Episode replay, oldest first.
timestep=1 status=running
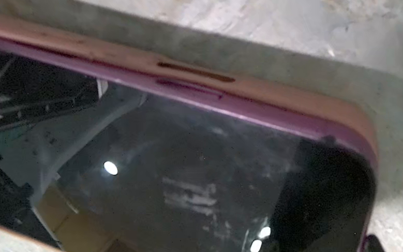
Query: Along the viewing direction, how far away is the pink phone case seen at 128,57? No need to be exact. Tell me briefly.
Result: Somewhere near 10 cm.
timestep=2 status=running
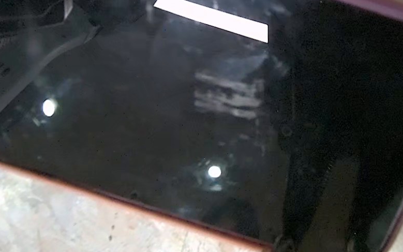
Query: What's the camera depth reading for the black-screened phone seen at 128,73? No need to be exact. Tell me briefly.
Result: About 9 cm from the camera.
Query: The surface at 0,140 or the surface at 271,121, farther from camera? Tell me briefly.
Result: Looks like the surface at 0,140.
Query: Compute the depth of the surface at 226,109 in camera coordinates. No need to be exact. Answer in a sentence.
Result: It's 9 cm away.
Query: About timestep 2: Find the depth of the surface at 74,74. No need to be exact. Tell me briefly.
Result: About 10 cm from the camera.
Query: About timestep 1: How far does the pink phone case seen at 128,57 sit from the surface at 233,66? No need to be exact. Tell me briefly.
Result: Roughly 3 cm.
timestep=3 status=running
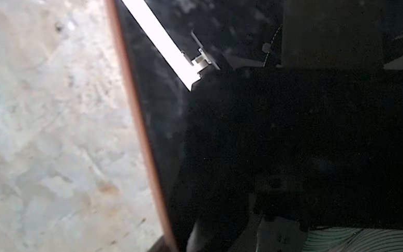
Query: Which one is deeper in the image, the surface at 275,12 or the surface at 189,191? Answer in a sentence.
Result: The surface at 189,191 is further.
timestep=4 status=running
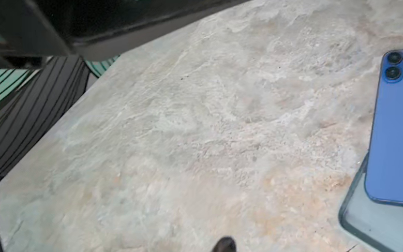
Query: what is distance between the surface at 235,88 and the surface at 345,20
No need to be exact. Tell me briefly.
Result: Close to 15 cm.
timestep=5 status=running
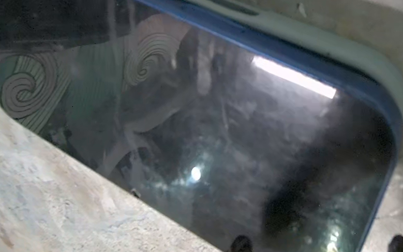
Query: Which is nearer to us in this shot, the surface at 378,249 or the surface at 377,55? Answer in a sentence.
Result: I'd say the surface at 377,55.
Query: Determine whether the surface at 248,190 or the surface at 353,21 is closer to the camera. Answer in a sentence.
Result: I'd say the surface at 353,21.
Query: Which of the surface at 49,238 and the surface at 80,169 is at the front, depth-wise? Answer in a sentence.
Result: The surface at 80,169 is nearer.
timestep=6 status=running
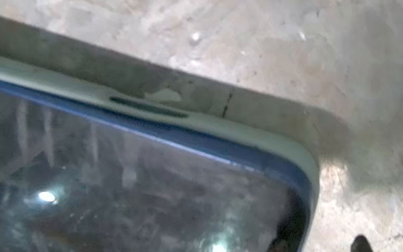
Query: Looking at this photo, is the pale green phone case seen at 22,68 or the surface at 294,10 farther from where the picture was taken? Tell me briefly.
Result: Farther: the pale green phone case seen at 22,68
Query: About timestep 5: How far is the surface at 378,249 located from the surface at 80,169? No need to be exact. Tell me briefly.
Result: About 13 cm, straight-line.
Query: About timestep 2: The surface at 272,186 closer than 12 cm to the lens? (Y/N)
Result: Y.
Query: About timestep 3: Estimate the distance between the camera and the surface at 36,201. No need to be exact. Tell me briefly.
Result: 12 cm.
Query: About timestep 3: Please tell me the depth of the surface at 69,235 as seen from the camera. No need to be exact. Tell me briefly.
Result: Depth: 12 cm.
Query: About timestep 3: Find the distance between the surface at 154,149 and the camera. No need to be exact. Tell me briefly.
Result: 9 cm, roughly.
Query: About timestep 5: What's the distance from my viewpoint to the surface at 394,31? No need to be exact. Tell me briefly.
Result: Somewhere near 7 cm.
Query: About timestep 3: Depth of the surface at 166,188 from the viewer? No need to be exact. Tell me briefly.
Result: 10 cm or so.
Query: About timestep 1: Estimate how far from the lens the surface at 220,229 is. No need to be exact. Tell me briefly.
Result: Close to 11 cm.
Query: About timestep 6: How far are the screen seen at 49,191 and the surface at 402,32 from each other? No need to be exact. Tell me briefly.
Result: Straight line: 11 cm.
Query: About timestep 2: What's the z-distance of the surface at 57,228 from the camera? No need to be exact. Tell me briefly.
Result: 14 cm or so.
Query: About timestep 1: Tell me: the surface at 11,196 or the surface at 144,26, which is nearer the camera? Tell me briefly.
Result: Going with the surface at 144,26.
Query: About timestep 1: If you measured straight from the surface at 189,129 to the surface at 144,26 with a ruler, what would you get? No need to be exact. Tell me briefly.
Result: Around 3 cm.
